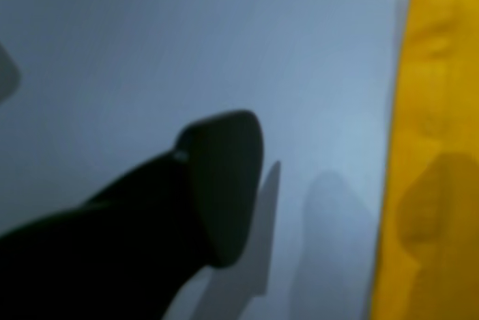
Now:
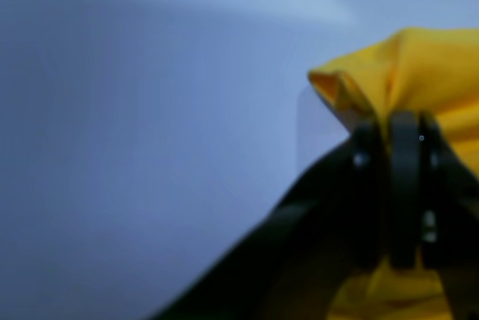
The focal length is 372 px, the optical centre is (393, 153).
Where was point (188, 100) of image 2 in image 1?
[245, 59]
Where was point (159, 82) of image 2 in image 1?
[216, 29]
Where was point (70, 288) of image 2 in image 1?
hidden
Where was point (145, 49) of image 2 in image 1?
out of view
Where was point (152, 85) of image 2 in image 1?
[207, 31]
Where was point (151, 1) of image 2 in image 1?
out of view
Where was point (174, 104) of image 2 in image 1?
[227, 59]
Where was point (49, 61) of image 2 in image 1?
out of view
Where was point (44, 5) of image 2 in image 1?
out of view
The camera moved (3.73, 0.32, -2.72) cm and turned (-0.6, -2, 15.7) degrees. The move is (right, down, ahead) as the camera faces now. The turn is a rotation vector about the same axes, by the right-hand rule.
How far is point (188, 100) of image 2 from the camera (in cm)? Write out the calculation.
Same point in image 1: (245, 59)
Lens distortion: small
Corrected for the turn = (245, 59) rotated by (0.6, 2, -15.7) degrees = (239, 98)
Shift in x = 239 - 188 = 51 px
Pixels from centre = 239 - 393 = -154 px
Depth = (focal length * move right - pixels from centre * move ahead) / shift = (372 * 3.73 - (-154) * (-2.72)) / 51 = (1387.56 - 418.88) / 51 = 968.68 / 51 = 19.0 cm
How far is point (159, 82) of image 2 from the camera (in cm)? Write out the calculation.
Same point in image 1: (216, 29)
Lens distortion: small
Corrected for the turn = (216, 29) rotated by (0.6, 2, -15.7) degrees = (204, 77)
Shift in x = 204 - 159 = 45 px
Pixels from centre = 204 - 393 = -189 px
Depth = (focal length * move right - pixels from centre * move ahead) / shift = (372 * 3.73 - (-189) * (-2.72)) / 45 = (1387.56 - 514.08) / 45 = 873.48 / 45 = 19.4 cm
